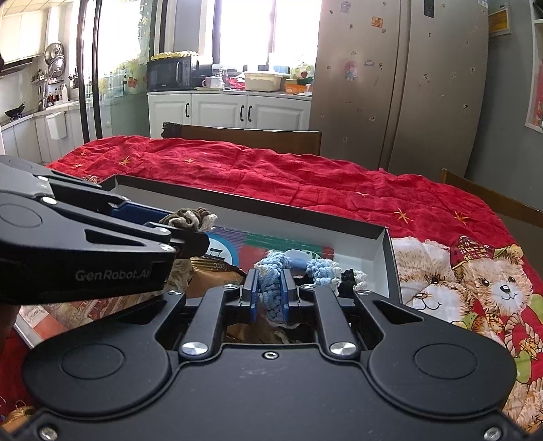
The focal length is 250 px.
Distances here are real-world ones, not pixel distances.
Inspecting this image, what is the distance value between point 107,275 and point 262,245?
6.67 inches

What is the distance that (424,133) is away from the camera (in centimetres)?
104.7

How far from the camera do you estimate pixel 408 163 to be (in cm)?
114.1

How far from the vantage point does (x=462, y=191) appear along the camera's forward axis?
395 mm

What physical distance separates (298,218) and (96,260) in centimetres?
19.0

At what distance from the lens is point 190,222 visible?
0.526 feet

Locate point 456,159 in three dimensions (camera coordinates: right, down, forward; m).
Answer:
(0.980, -0.286, 1.043)

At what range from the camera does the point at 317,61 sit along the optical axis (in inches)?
41.20

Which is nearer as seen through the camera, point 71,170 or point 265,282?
point 265,282

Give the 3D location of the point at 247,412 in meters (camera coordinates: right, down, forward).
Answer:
(-0.004, 0.038, 0.037)

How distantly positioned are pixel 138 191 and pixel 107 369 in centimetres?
26.8

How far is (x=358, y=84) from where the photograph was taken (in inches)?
41.23

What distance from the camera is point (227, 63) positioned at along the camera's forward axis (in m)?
1.905

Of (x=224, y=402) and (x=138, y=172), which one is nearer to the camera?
(x=224, y=402)

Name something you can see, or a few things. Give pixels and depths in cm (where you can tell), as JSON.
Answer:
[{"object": "light blue crocheted scrunchie", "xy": [272, 271], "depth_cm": 12.8}, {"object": "brown packet", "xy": [210, 268]}]

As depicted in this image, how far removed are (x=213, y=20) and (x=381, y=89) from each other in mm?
1693

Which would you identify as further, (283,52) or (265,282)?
(283,52)

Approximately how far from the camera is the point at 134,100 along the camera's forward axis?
1.798 meters
